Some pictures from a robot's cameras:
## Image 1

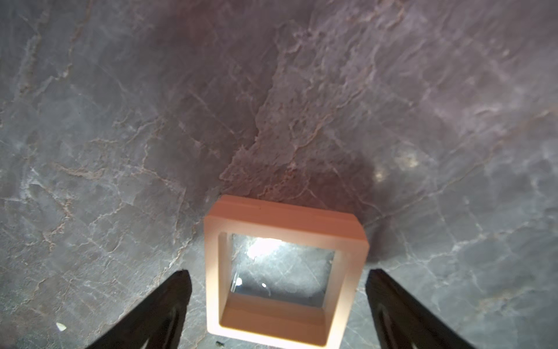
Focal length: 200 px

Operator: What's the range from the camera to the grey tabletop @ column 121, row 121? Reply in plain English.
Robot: The scene depth at the grey tabletop @ column 121, row 121 is 9.7 centimeters.
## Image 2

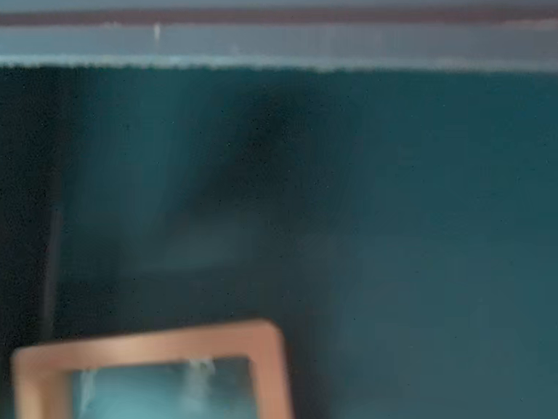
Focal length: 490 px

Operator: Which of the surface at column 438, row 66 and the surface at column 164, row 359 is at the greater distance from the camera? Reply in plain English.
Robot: Out of the surface at column 438, row 66 and the surface at column 164, row 359, the one further from the camera is the surface at column 164, row 359.
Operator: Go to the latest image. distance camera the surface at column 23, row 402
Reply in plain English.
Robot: The distance from the camera to the surface at column 23, row 402 is 11.3 centimeters.
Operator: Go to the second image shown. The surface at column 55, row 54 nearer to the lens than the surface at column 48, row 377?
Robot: Yes
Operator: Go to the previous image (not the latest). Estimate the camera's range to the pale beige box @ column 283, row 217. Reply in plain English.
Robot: The distance from the camera to the pale beige box @ column 283, row 217 is 8.7 centimeters.
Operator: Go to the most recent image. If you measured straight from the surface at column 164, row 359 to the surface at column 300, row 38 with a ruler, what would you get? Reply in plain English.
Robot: The surface at column 164, row 359 and the surface at column 300, row 38 sit about 7.7 centimeters from each other.
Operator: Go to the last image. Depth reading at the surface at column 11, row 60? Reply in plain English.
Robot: Looking through the camera, the surface at column 11, row 60 is about 7.9 centimeters away.
